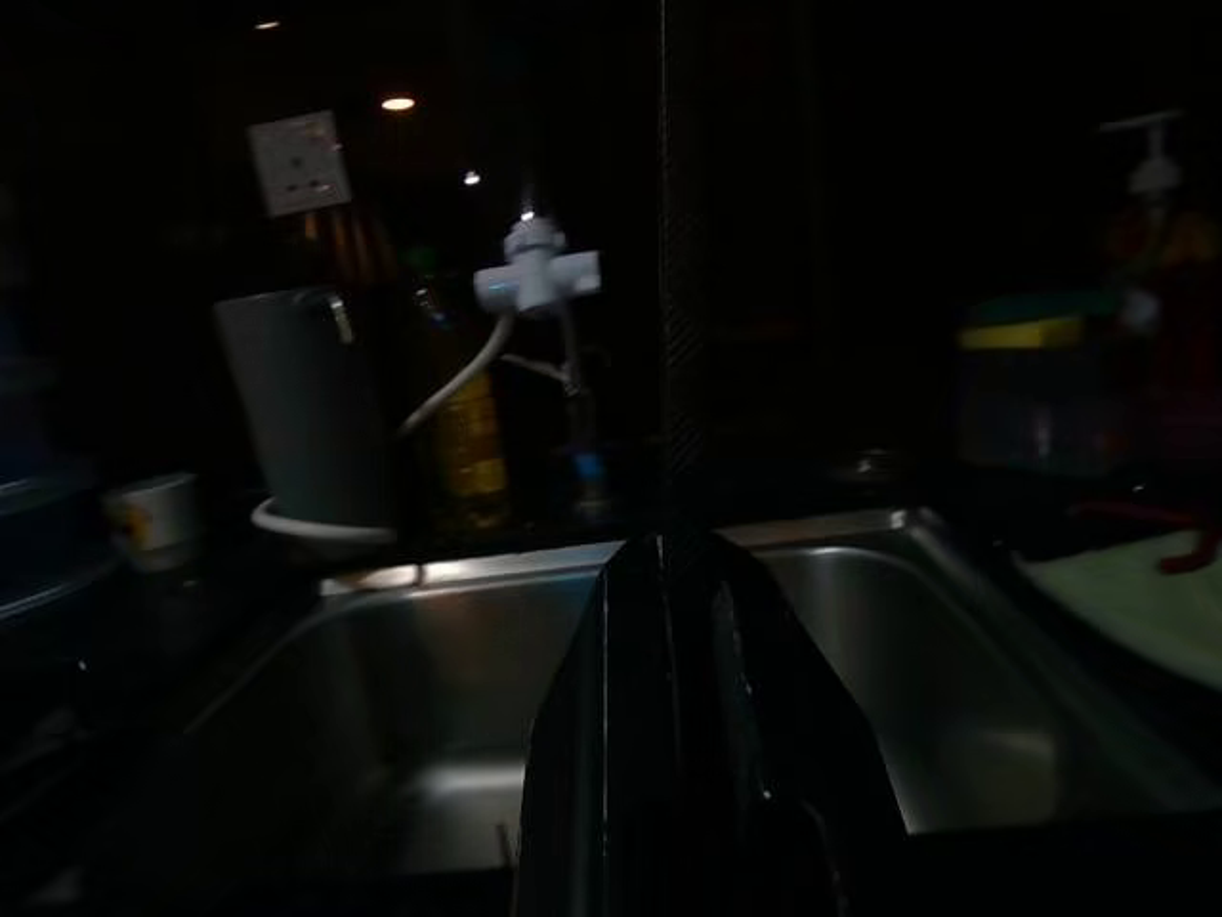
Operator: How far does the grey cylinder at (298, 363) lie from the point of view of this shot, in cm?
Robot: ~63.5 centimetres
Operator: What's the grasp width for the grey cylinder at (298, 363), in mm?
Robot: ~106 millimetres
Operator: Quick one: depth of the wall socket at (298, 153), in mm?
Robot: ~699 millimetres
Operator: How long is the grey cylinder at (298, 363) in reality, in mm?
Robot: ~199 millimetres
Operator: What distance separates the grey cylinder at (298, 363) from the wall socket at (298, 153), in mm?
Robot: ~210 millimetres
